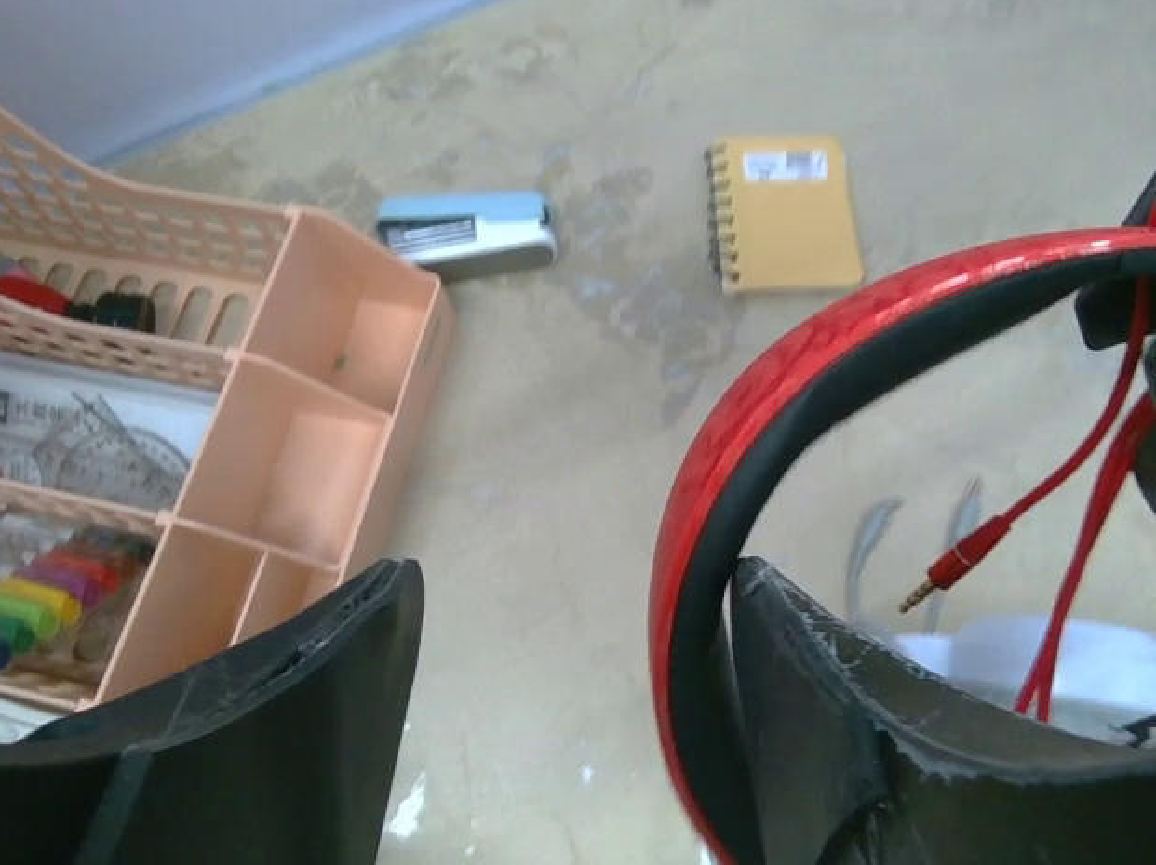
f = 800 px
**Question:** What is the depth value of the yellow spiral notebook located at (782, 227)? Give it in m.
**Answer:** approx. 0.470 m

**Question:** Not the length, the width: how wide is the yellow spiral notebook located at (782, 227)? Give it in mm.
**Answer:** approx. 83 mm

